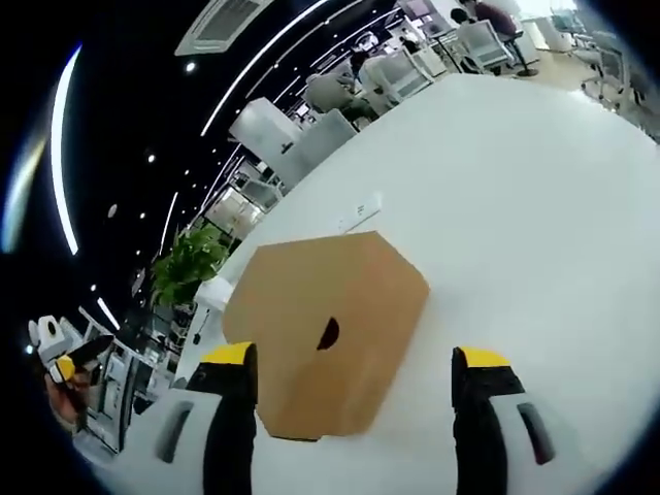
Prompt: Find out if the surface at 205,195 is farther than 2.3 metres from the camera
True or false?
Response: true

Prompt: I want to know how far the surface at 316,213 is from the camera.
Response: ~0.530 metres

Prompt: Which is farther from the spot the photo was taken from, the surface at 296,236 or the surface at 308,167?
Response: the surface at 308,167

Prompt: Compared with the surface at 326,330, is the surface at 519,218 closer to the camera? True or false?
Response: false

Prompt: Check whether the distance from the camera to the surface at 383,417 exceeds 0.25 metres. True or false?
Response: false

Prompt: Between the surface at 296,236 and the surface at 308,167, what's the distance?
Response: ~0.548 metres

